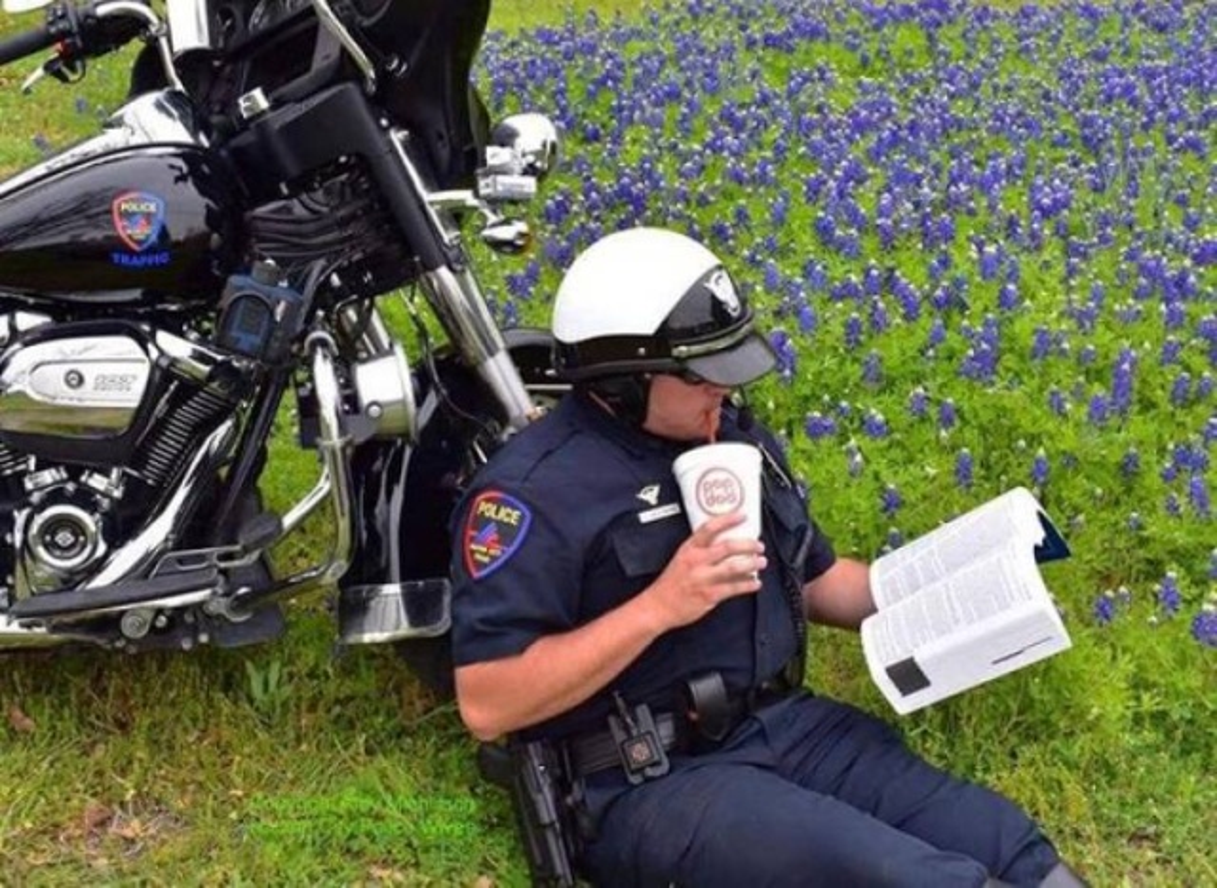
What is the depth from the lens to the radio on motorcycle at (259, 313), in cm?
370.7
